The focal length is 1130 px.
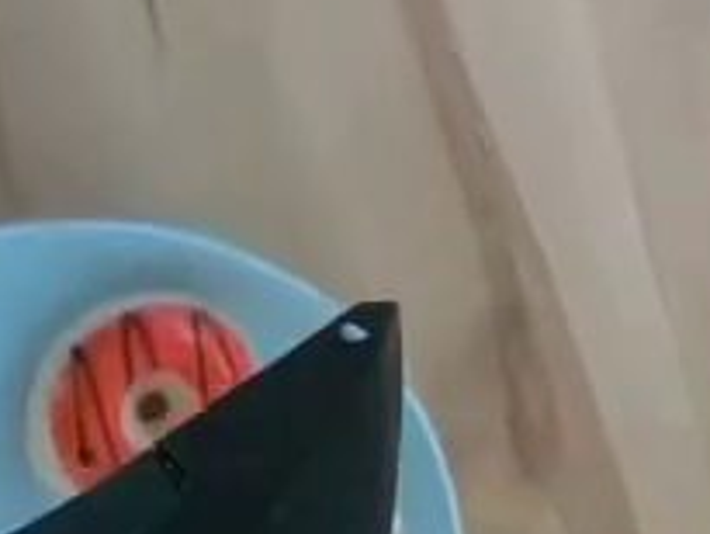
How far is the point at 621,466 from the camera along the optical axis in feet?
1.09

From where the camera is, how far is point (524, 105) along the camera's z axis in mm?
311

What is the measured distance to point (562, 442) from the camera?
32.5cm

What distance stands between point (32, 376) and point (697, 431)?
19.8cm

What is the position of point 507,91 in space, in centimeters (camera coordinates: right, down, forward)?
(4.3, -4.9, 30.9)

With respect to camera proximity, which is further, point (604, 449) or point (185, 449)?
point (604, 449)

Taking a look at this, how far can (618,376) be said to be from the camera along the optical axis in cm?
33.1

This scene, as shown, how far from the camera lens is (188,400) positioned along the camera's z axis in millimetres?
256

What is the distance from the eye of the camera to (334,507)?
0.272ft

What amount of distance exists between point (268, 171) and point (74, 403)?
0.07 metres

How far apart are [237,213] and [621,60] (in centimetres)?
12.3

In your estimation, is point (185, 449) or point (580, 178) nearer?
point (185, 449)

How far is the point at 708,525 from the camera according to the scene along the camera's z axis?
1.143 feet

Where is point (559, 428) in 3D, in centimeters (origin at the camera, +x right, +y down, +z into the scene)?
(6.0, 4.6, 32.4)

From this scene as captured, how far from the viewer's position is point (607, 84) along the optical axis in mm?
321

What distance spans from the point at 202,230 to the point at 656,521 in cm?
16.6

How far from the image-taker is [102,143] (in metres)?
0.27

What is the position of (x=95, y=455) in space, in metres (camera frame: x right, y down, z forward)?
(-0.052, 0.038, 0.248)

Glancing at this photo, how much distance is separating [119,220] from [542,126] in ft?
0.39
